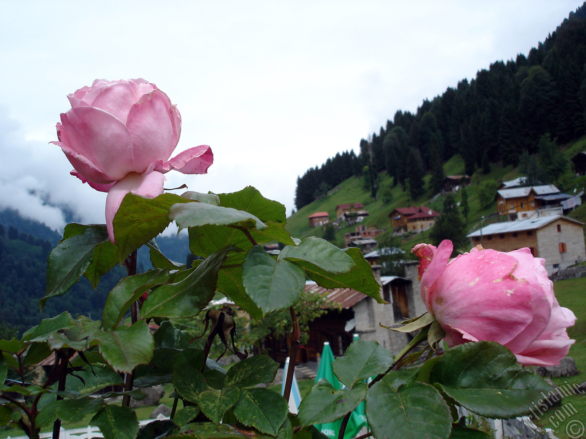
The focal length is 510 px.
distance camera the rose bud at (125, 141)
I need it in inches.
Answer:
11.3 in.
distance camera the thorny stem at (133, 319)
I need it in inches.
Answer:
11.4 in.
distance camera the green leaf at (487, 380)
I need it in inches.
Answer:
11.0 in.
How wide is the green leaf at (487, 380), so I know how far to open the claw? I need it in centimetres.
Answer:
3.9 cm.
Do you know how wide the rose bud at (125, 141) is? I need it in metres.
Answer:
0.087 m.
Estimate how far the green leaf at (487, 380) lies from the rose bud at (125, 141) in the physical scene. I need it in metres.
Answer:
0.238 m.
